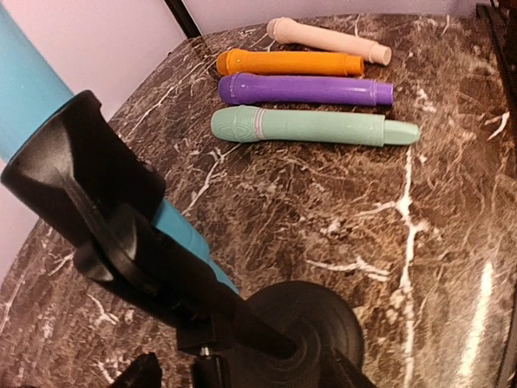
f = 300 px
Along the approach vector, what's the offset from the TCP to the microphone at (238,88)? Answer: 0.340 meters
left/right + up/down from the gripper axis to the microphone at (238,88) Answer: right: 0.003 meters / up: 0.081 meters
